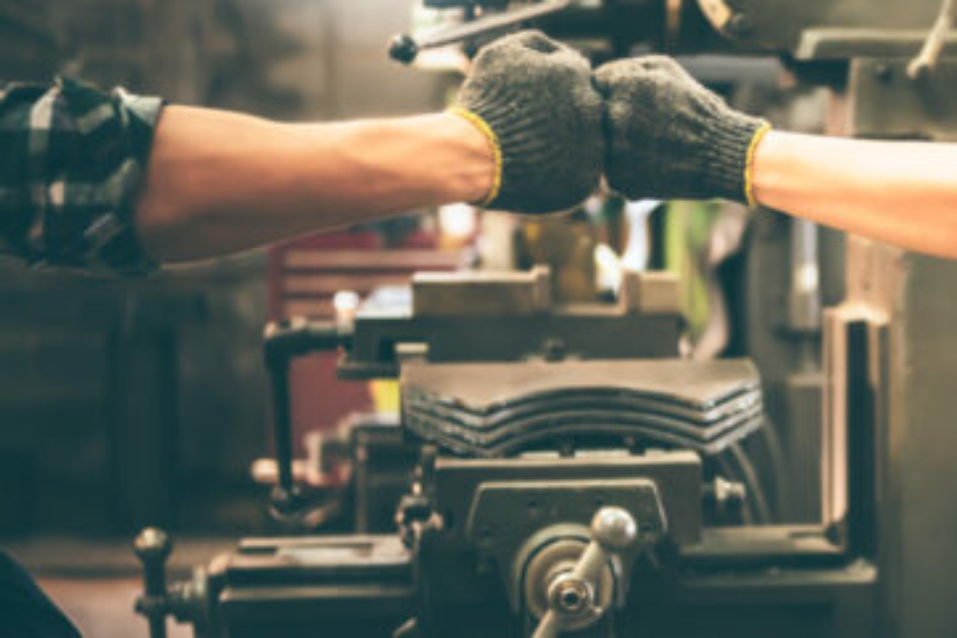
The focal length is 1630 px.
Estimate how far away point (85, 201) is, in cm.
97.8
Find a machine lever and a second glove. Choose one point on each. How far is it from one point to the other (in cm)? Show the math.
Machine lever: at (489, 25), depth: about 129.7 cm
Second glove: at (536, 122), depth: about 106.0 cm
Offset across the image: about 10.7 cm
Depth offset = 129.7 - 106.0 = 23.7 cm
Distance = sqrt(offset across the image^2 + depth offset^2) = sqrt(10.7^2 + 23.7^2) = 26.0 cm
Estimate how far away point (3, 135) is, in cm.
97.6
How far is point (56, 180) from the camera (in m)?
0.978
